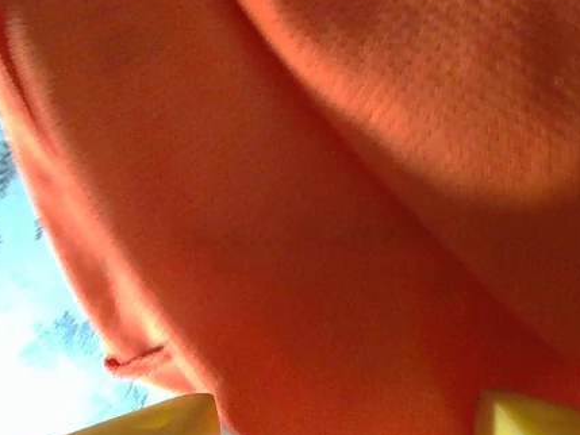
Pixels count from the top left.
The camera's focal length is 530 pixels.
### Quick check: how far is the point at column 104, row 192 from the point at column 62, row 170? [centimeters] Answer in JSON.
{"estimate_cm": 1.1}

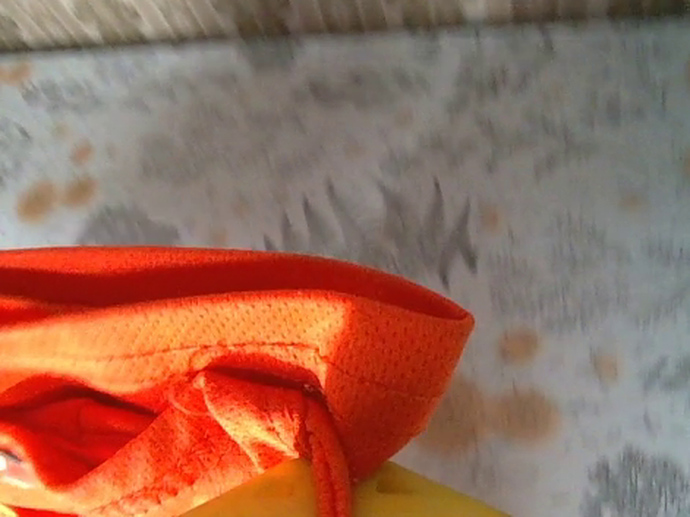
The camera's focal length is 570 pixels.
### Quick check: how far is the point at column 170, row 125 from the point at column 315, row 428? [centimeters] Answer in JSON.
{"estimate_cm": 41.7}

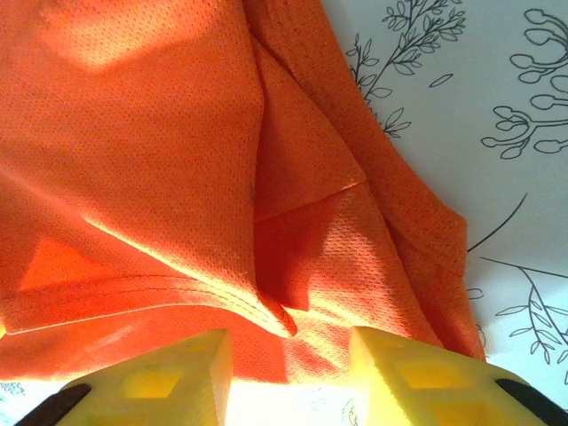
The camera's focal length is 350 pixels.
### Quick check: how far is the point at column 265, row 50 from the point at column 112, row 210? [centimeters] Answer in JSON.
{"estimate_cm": 7.1}

